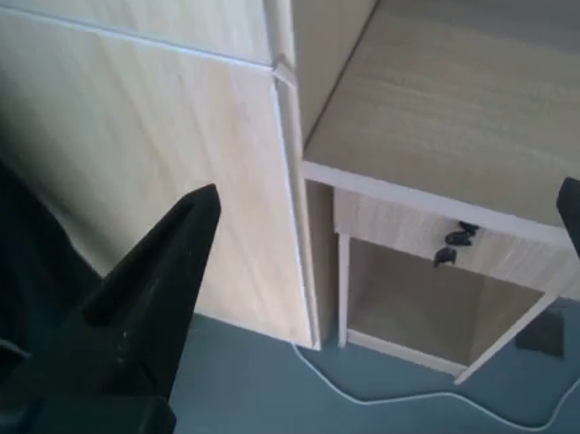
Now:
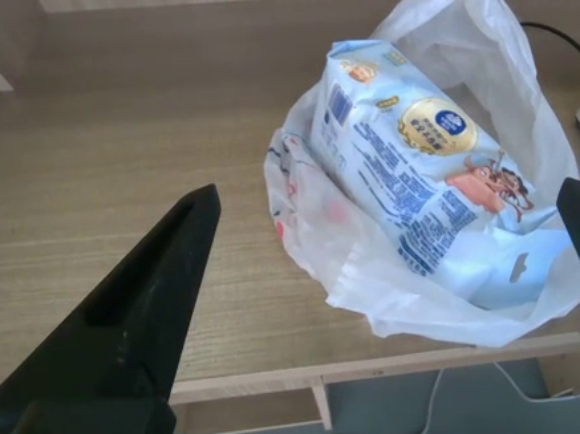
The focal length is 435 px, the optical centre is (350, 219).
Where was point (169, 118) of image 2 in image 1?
[521, 41]
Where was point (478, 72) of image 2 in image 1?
out of view
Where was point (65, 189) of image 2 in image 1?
[441, 64]
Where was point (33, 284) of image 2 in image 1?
[420, 119]
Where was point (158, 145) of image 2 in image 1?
[512, 57]
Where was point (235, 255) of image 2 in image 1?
[577, 152]
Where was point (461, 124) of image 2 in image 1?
out of view
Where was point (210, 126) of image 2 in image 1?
[555, 57]
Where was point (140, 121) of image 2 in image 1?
[497, 36]
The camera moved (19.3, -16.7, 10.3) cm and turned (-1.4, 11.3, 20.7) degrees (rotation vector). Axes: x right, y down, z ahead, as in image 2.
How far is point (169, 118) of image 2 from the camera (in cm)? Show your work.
Match in image 1: (521, 41)
Lens distortion: small
With the camera's turn undone = (521, 41) rotated by (1.4, -11.3, -20.7) degrees = (359, 3)
Shift in x = 359 − 169 = 190 px
Pixels from centre = 359 − 350 = 9 px
Depth = (focal length × move right − pixels from centre × move ahead) / shift = (435 × 19.3 − 9 × 10.3) / 190 = (8395.5 − 92.7) / 190 = 8302.8 / 190 = 43.7 cm
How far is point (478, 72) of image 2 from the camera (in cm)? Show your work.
Match in image 1: out of view, so can't triangulate
Depth ≈ 43.6 cm
